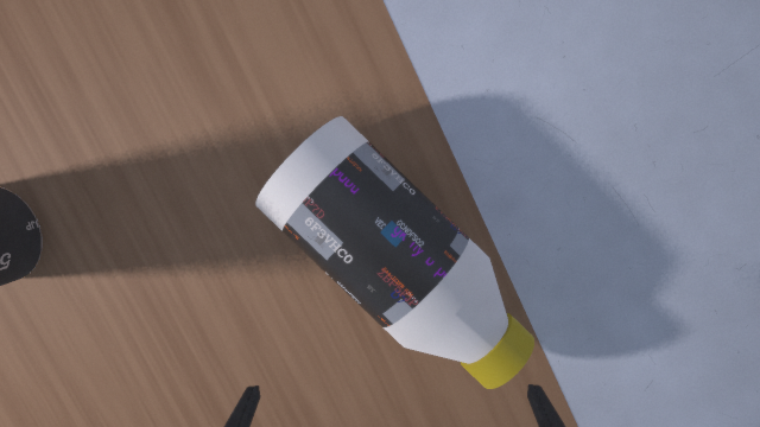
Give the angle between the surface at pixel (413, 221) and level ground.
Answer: Around 47°
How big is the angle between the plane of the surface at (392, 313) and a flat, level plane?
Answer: Around 27°
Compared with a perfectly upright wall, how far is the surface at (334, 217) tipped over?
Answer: Around 88°
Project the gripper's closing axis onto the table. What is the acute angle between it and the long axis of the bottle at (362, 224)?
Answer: Around 44°
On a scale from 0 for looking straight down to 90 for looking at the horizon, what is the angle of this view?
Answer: Around 14°
